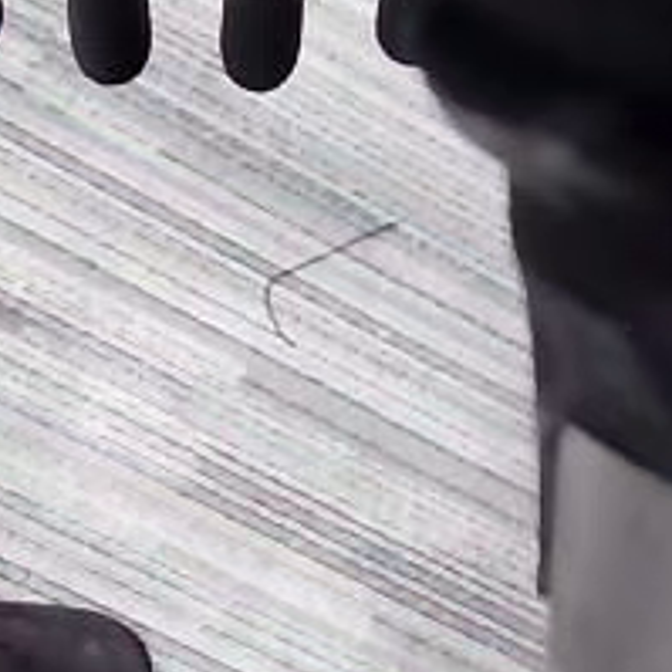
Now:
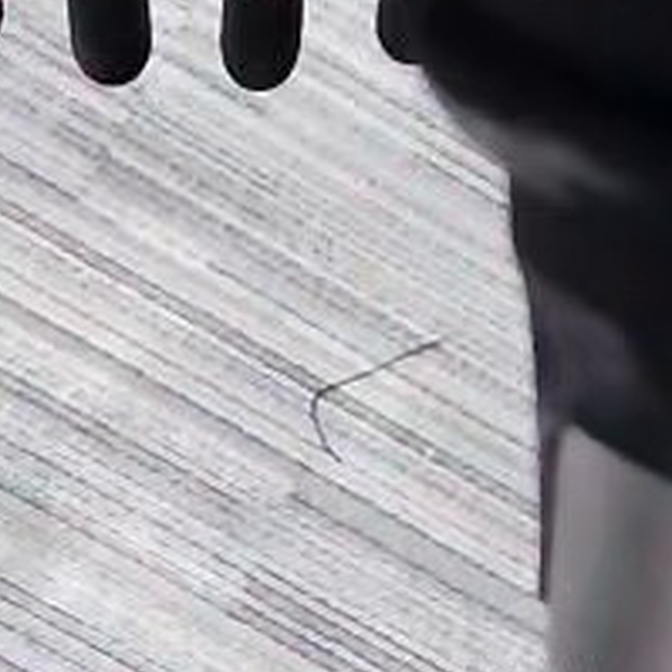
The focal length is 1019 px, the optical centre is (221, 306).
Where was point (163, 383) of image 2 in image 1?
[116, 274]
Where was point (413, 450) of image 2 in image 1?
[366, 332]
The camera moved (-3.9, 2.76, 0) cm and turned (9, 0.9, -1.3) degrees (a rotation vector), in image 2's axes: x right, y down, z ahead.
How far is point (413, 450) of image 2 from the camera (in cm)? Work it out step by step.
Match in image 1: (366, 332)
Lens distortion: small
With the camera's turn undone = (366, 332) rotated by (-9, -0.9, 1.3) degrees = (349, 497)
Shift in x = 349 − 413 = -64 px
Pixels from centre = 349 − 221 = 128 px
Depth = (focal length × move right − pixels from centre × move ahead) ÷ shift = (1019 × (-3.9) − 128 × 0) ÷ (-64) = (-3974.1 − 0) ÷ (-64) = -3974.1 ÷ (-64) = 62.1 cm
